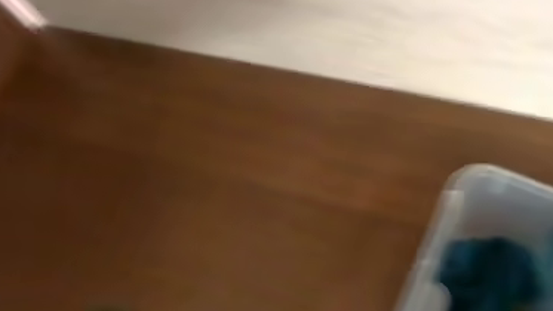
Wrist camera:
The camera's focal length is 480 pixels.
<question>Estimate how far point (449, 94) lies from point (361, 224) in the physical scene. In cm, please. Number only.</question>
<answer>17.6</answer>
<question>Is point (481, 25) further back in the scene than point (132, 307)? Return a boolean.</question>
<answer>false</answer>
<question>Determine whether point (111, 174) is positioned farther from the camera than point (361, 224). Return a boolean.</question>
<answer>true</answer>
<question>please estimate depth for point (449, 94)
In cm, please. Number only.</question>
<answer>51.8</answer>
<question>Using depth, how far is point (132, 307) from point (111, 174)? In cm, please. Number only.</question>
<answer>16.3</answer>
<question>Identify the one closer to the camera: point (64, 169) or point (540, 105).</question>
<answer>point (540, 105)</answer>
